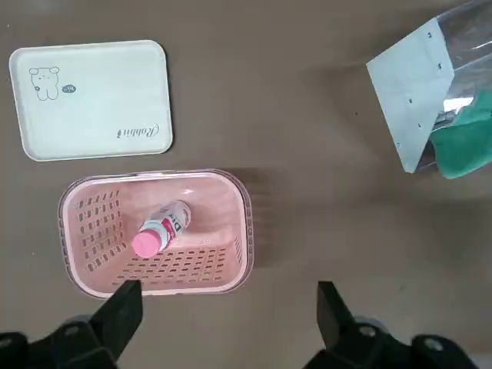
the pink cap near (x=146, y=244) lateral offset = left 6 inches
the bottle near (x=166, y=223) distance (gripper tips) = 14 inches
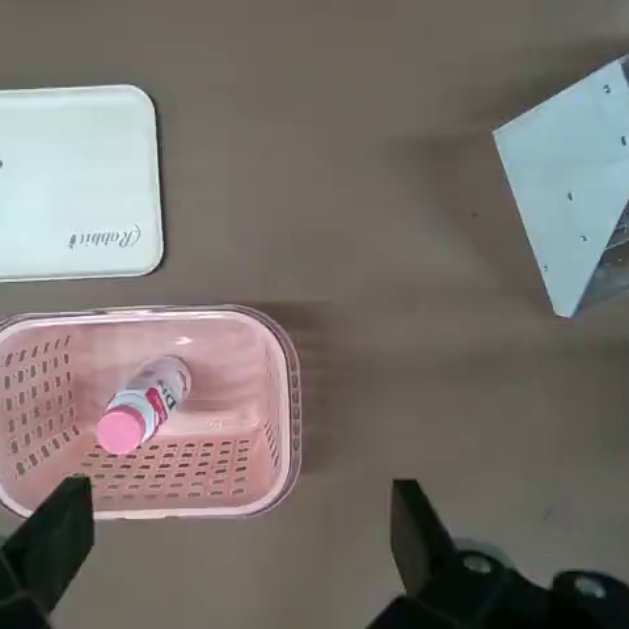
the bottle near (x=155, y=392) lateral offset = left 4 inches
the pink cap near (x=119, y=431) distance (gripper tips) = 12 inches
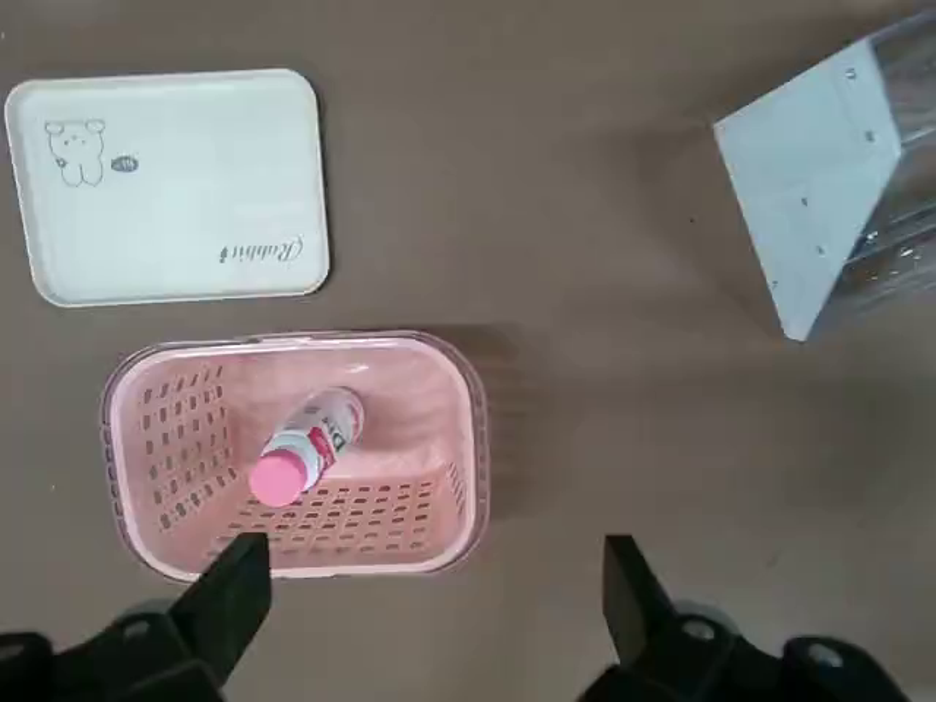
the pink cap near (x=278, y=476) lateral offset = left 5 inches
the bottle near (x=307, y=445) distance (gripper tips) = 12 inches
